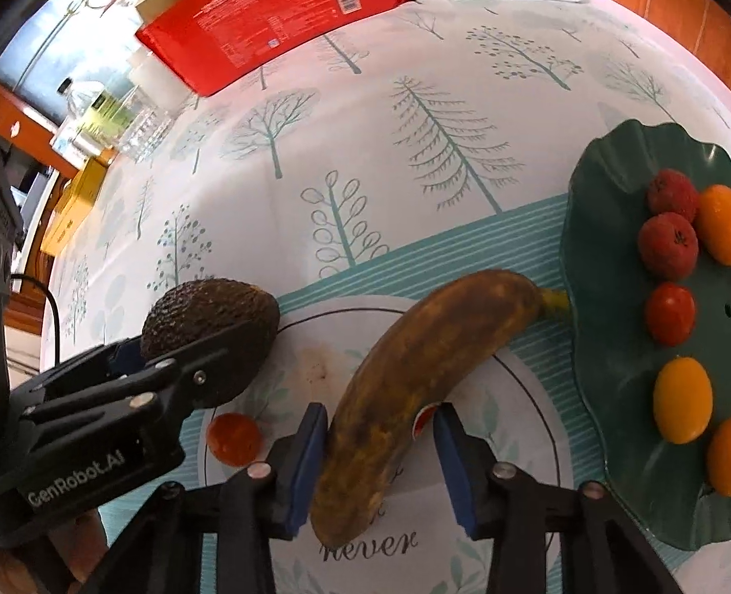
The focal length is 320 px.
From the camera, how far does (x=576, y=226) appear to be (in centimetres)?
10.6

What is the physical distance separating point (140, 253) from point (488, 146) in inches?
11.53

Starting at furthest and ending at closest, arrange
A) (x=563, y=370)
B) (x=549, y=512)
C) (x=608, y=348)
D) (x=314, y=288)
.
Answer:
1. (x=314, y=288)
2. (x=563, y=370)
3. (x=608, y=348)
4. (x=549, y=512)

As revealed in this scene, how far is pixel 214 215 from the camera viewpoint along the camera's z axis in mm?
210

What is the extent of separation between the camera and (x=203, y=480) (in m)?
0.149

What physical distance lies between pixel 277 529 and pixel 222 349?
2.99 inches

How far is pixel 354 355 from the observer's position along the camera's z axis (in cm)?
14.5

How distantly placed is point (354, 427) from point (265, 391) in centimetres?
7.0

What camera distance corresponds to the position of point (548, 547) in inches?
3.48

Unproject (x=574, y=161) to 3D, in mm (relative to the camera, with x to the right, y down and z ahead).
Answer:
(120, -84, 142)

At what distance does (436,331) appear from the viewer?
105 mm

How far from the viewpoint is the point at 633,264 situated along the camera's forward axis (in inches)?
4.19

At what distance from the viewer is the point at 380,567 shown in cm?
10.8

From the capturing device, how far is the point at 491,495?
0.063 m

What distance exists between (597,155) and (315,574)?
0.848 feet

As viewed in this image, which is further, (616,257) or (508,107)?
(508,107)

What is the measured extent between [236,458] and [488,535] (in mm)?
120

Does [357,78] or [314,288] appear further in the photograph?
[357,78]

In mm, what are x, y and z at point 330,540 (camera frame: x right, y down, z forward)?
(-16, 99, 100)

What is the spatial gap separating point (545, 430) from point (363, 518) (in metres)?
0.085

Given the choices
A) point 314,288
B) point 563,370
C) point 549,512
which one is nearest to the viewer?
point 549,512

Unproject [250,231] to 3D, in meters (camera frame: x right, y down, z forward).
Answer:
(-0.074, -0.044, 0.191)

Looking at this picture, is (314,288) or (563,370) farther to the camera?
(314,288)
